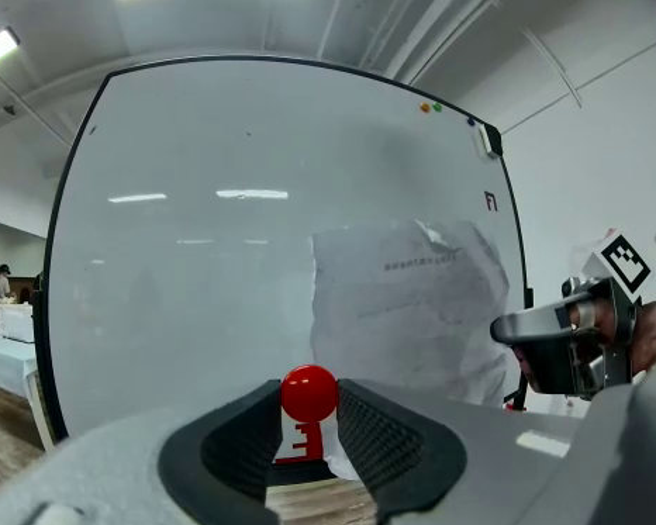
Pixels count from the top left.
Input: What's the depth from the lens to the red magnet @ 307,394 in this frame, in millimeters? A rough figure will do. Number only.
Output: 94
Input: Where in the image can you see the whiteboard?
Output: 183,231
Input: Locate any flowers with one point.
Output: no flowers visible
